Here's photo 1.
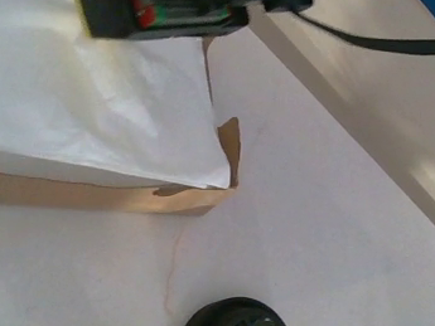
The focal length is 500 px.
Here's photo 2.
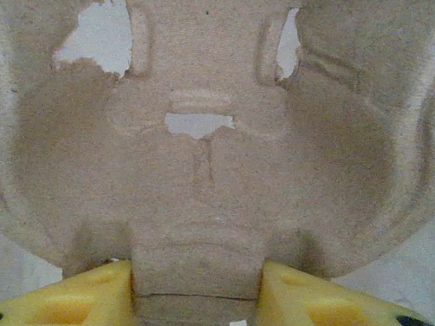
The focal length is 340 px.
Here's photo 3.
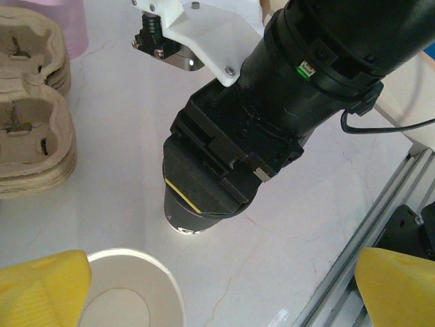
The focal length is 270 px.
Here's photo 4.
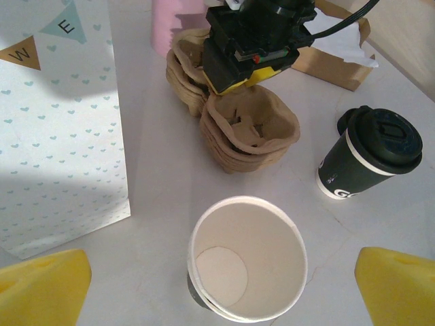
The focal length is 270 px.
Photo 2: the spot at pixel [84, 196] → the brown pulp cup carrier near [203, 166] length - 3.2 centimetres
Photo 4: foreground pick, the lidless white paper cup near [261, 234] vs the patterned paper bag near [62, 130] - The patterned paper bag
